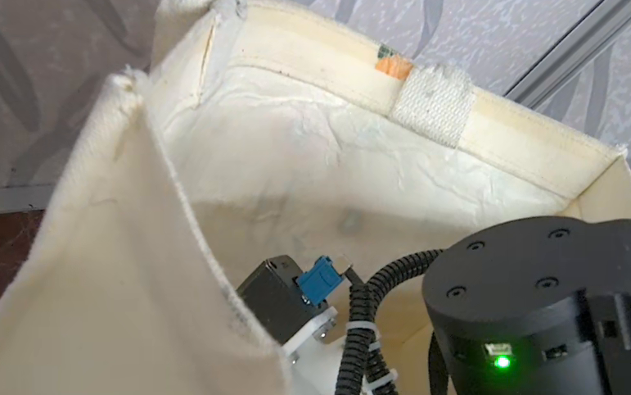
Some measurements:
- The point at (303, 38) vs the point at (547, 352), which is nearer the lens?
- the point at (547, 352)
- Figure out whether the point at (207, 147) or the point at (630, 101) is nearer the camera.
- the point at (207, 147)
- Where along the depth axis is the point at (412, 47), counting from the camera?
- roughly 58.7 cm
